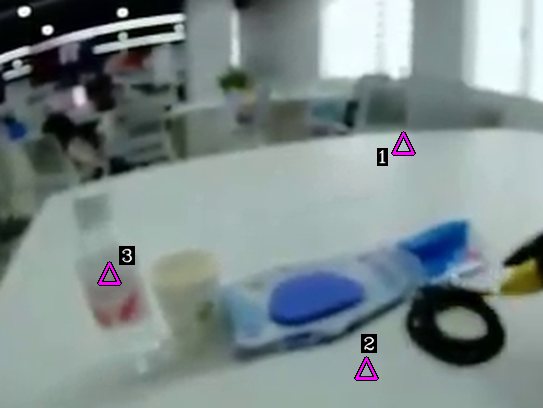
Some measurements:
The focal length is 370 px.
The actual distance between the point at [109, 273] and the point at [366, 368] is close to 0.240 m.
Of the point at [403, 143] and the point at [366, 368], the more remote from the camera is the point at [403, 143].
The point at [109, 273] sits 0.290 m from the camera.
